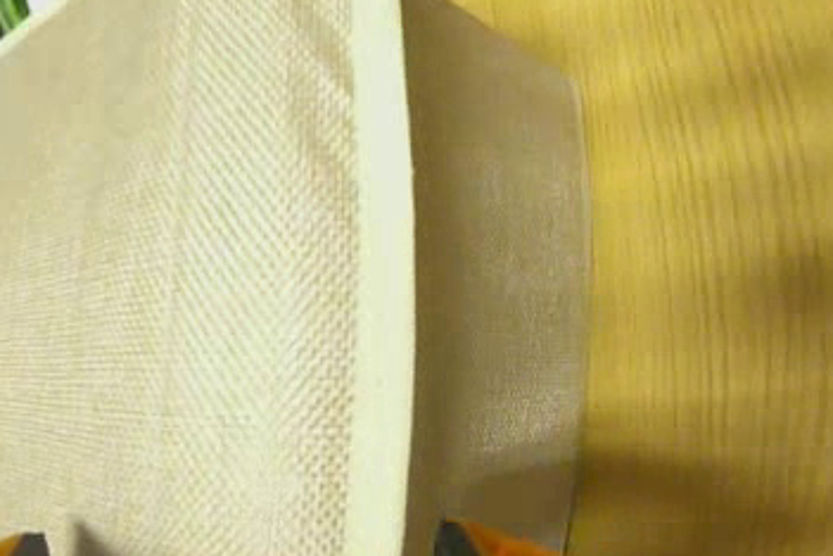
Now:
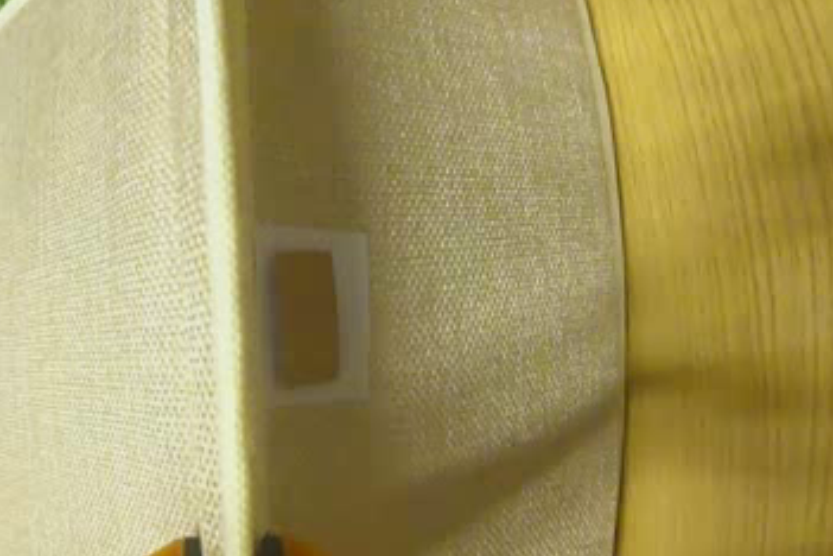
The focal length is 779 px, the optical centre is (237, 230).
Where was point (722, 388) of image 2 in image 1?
[664, 472]
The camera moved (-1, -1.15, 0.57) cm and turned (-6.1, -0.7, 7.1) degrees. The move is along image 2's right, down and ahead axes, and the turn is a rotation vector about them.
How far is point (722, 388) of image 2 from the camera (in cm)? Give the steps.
In image 1: (664, 472)
Lens distortion: too large to triangulate
Depth ≈ 23.3 cm
